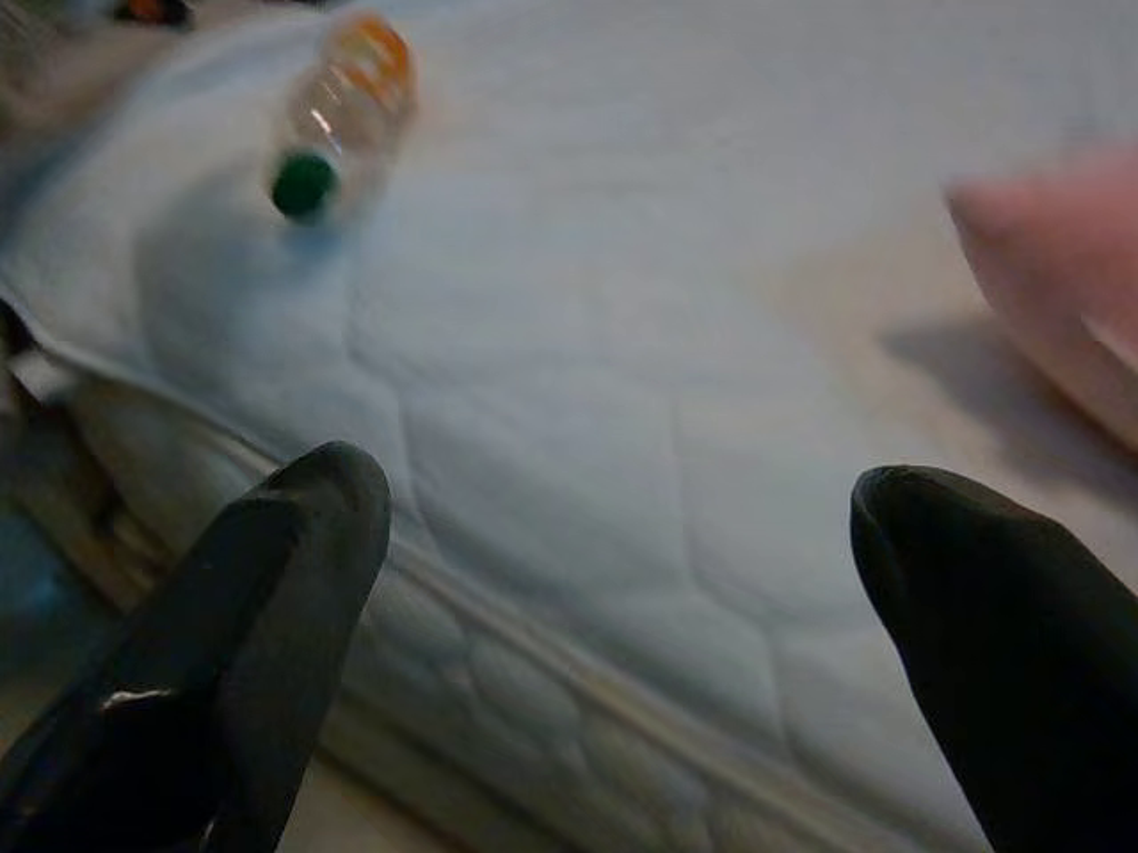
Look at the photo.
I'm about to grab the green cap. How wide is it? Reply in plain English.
My estimate is 2.8 centimeters.
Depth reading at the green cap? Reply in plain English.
I'd estimate 36.5 centimeters.
